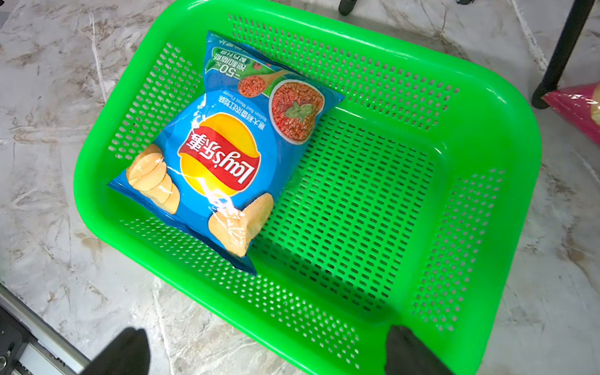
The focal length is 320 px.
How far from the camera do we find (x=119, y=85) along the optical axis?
0.307 metres

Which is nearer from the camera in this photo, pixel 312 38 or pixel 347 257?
pixel 312 38

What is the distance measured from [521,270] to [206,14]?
0.403 m

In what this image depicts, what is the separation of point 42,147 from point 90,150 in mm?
196

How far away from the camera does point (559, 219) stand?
346mm

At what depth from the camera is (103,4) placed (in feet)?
1.490

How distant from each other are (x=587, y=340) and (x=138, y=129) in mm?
474

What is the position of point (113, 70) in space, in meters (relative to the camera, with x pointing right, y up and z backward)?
(-0.273, 0.159, -0.428)

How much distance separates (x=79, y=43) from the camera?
0.443 m

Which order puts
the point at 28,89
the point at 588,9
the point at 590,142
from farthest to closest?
1. the point at 28,89
2. the point at 590,142
3. the point at 588,9

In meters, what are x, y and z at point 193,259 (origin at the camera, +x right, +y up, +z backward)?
(-0.101, -0.062, -0.296)

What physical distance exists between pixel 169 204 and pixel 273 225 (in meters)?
0.115

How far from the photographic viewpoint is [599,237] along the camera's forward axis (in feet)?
1.118

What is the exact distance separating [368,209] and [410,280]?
0.075 meters

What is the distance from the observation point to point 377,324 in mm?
333

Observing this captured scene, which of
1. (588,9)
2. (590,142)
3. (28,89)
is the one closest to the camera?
(588,9)

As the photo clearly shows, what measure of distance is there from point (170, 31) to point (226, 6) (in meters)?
0.066

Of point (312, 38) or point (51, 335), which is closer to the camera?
point (312, 38)

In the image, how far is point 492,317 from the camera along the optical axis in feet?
0.801

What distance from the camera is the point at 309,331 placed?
0.277 meters

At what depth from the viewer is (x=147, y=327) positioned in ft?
1.167

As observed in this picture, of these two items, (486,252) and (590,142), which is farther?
(590,142)

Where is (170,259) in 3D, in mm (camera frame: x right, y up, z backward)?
(-114, -58, -274)
